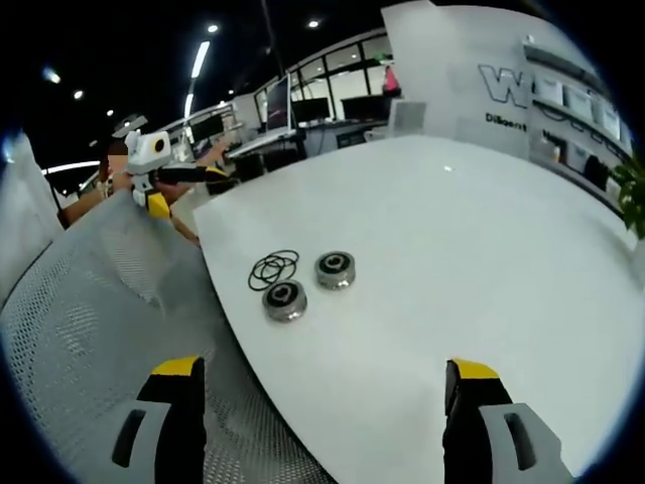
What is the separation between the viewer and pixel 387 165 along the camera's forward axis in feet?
1.692

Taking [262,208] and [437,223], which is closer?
[437,223]

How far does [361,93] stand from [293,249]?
3.616 metres

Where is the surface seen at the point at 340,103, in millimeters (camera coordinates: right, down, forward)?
(263, -2726, 3086)

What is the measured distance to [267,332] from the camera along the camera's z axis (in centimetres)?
18.4

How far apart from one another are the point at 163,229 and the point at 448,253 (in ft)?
1.394

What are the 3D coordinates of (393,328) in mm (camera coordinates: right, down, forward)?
(57, 61, 166)

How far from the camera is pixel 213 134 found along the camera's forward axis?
276.9cm

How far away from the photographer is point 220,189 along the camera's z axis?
11.095ft

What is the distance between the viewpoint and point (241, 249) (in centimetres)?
30.5

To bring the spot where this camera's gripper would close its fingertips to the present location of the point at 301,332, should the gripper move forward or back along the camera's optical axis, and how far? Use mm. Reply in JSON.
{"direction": "forward", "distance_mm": 54}

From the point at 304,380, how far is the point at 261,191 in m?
0.479

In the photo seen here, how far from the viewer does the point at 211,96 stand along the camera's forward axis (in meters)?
3.281

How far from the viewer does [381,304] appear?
0.189 metres

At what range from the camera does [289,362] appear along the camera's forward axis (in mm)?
157

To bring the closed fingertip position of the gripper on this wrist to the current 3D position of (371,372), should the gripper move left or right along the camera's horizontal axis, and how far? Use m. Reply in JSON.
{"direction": "right", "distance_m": 0.030}

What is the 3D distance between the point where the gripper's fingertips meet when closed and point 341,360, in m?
0.034

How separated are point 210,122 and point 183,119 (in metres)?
1.926

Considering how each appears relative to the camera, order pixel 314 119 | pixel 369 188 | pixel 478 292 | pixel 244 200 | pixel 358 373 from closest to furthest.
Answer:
pixel 358 373, pixel 478 292, pixel 369 188, pixel 244 200, pixel 314 119

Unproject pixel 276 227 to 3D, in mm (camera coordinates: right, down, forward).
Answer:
(-79, -47, 338)

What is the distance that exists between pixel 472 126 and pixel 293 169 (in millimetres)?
1139

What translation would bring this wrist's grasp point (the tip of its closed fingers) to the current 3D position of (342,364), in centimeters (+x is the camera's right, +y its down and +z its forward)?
(0.9, 2.2, 2.4)

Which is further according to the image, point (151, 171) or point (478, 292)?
point (151, 171)

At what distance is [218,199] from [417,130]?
1.765m

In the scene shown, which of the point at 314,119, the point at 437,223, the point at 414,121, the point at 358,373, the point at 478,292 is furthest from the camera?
the point at 314,119

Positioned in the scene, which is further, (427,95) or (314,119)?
(314,119)

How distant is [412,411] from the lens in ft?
0.355
